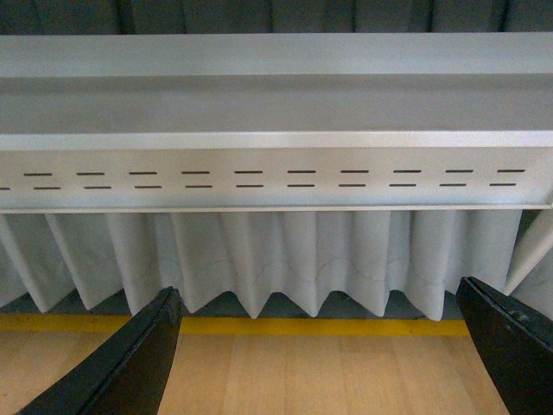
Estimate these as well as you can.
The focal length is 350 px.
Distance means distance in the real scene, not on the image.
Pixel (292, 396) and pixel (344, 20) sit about 27.4 in from each other.
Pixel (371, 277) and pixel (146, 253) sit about 19.4 in from each other.
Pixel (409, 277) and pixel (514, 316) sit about 29.4 in from each other.
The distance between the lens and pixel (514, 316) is 3.1 in.
